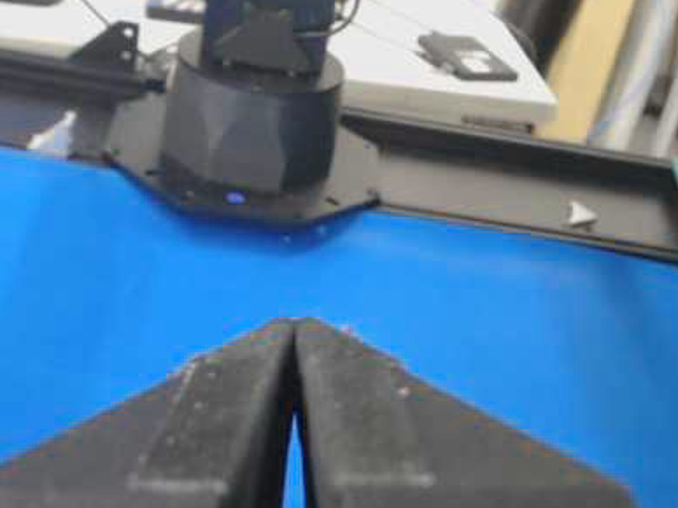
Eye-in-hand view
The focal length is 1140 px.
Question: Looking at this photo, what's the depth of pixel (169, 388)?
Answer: 4.7 inches.

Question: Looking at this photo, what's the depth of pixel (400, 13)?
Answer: 52.8 inches.

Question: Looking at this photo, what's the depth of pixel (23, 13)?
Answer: 43.3 inches.

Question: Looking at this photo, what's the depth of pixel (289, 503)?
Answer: 22.2 inches.

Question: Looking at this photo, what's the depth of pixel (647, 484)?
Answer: 24.6 inches.

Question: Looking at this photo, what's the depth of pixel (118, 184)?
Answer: 31.0 inches.

